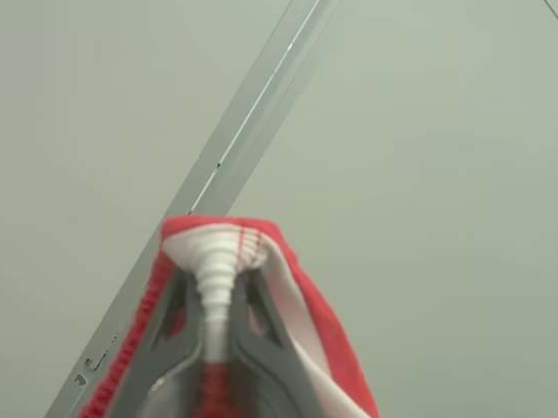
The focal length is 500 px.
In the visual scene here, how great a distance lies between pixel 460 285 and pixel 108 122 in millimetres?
635

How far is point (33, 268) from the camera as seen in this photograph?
0.499 metres

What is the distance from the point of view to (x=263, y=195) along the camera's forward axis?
0.625 metres

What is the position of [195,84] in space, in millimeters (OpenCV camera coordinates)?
(-91, -136, 539)

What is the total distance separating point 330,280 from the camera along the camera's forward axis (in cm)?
71.5

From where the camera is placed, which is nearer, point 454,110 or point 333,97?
point 333,97

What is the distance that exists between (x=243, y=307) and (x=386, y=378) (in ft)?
2.704

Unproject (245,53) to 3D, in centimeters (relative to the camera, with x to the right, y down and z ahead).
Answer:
(-3.8, -17.2, 55.8)

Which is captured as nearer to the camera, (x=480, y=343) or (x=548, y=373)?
(x=480, y=343)

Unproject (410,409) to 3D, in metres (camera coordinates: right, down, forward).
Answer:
(0.235, 0.360, 0.900)

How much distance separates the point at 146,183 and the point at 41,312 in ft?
0.623

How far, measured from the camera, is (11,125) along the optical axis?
1.457ft

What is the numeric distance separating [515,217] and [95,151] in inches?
27.43

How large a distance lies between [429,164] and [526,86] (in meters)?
0.198

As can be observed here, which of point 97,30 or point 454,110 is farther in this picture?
point 454,110

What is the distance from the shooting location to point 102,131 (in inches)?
19.67

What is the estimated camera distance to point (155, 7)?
1.586 feet

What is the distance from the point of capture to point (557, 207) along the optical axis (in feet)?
3.058

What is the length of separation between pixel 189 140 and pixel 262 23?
14.9 centimetres

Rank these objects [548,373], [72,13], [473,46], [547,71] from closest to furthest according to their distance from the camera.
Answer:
1. [72,13]
2. [473,46]
3. [547,71]
4. [548,373]

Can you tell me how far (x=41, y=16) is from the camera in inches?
16.81

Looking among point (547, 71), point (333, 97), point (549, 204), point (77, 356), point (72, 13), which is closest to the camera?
point (72, 13)

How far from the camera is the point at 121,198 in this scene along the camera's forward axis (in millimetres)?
536
